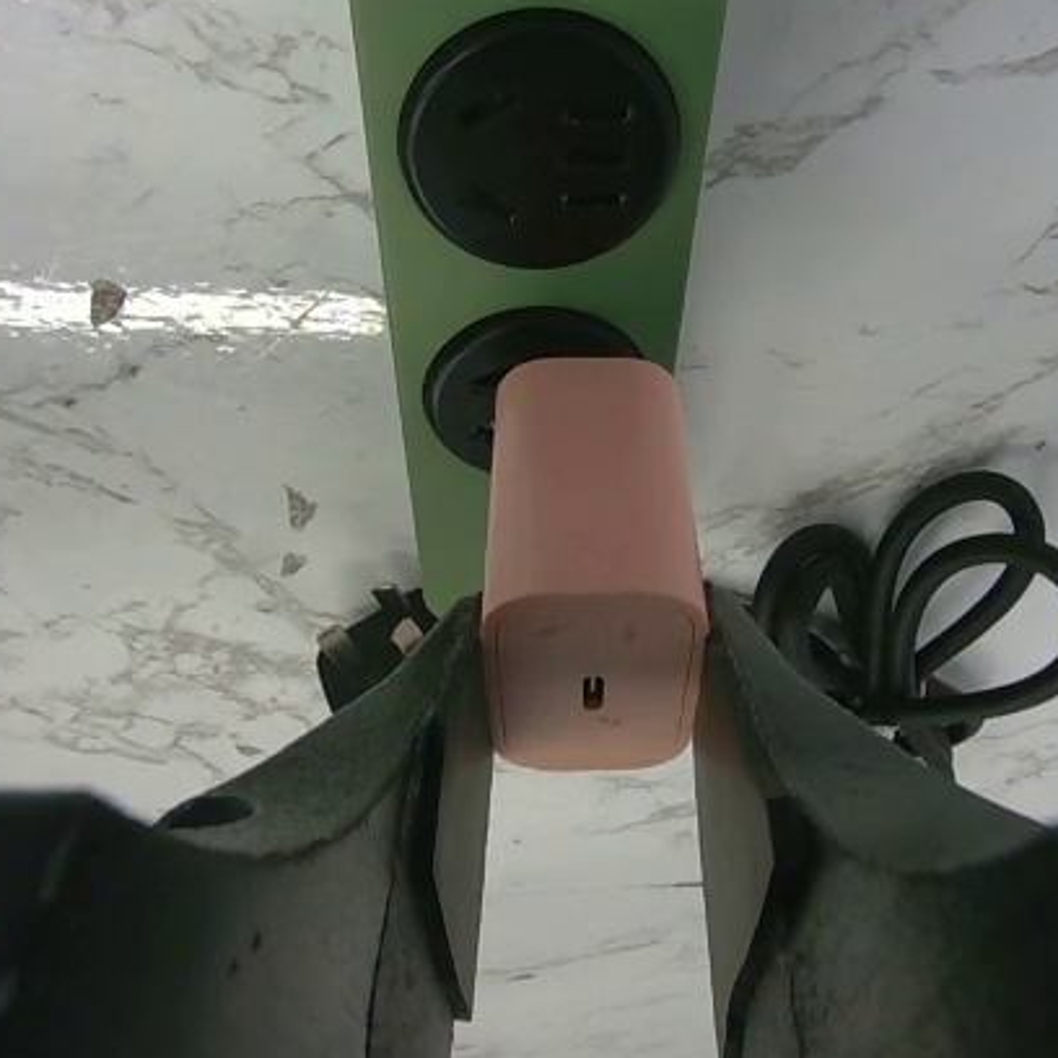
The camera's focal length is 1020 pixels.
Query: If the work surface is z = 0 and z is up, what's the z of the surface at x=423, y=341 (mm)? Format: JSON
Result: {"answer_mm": 29}
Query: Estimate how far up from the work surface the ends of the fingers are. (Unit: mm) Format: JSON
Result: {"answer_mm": 67}
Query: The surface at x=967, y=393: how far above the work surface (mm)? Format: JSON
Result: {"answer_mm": 0}
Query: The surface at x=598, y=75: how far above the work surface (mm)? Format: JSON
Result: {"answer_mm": 32}
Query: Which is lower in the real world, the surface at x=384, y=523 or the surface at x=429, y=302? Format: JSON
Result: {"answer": "surface at x=384, y=523"}
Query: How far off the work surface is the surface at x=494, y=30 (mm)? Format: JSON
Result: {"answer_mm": 32}
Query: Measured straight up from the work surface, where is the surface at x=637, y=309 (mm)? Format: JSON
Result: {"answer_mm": 29}
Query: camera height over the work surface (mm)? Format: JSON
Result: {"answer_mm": 151}
